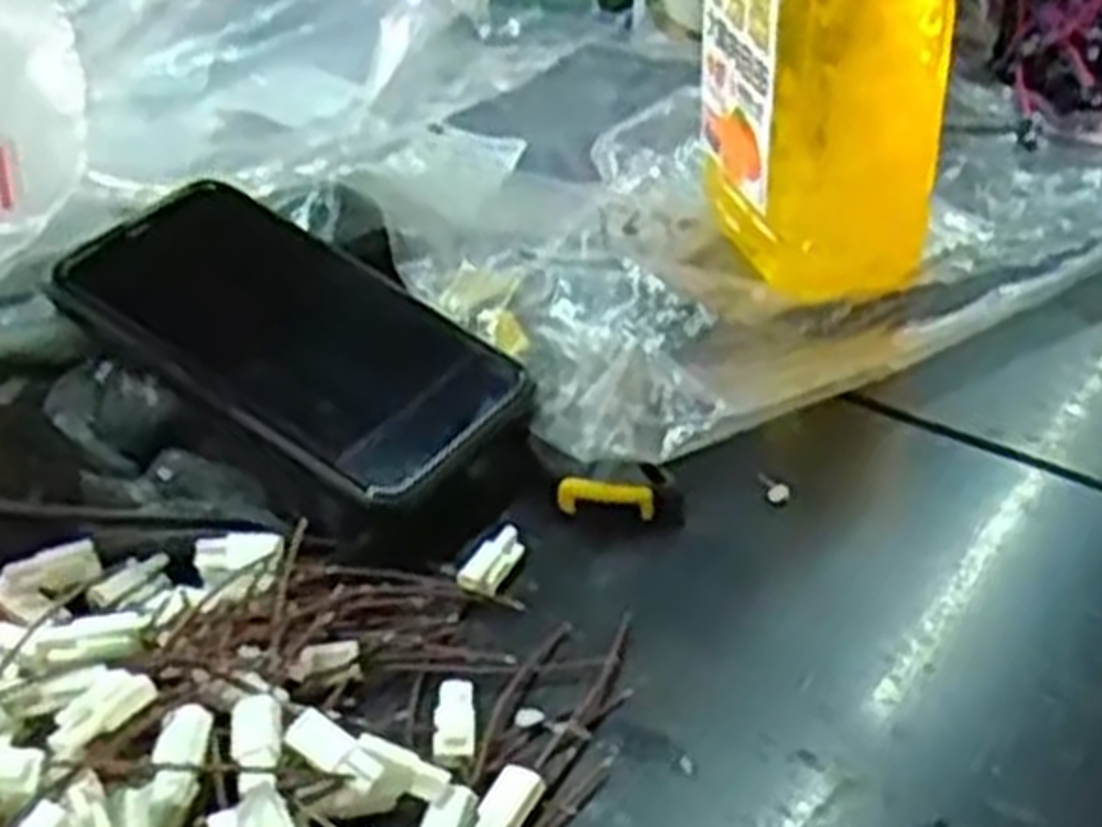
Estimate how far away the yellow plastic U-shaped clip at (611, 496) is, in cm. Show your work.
Edge pixels: (556, 495), (654, 501)
Real size across the view ≈ 3.1 cm
Size in pixels = √((654 - 556)² + (501 - 495)²) = 98 px
Focal length ≈ 1450 px
Distance = focal length · real size / size in pixels = 1450 · 3.1 / 98 = 45.9 cm
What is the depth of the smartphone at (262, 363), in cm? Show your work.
Edge pixels: (118, 225), (476, 458)
Real size across the view ≈ 13.7 cm
Size in pixels = √((476 - 118)² + (458 - 225)²) = 427 px
Distance = focal length · real size / size in pixels = 1450 · 13.7 / 427 = 46.5 cm
